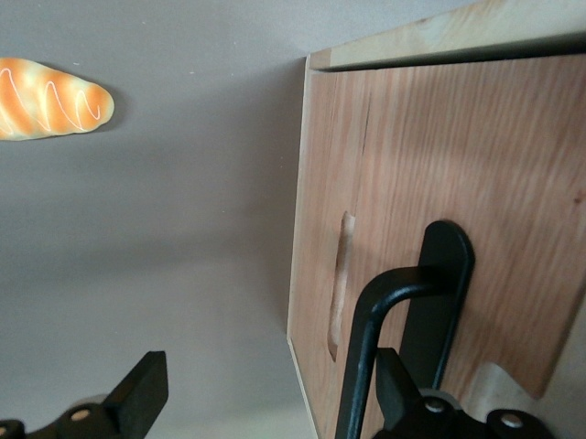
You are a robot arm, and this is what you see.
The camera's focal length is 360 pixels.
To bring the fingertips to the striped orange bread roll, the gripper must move 0.189 meters left, 0.129 meters up and 0.146 meters forward.
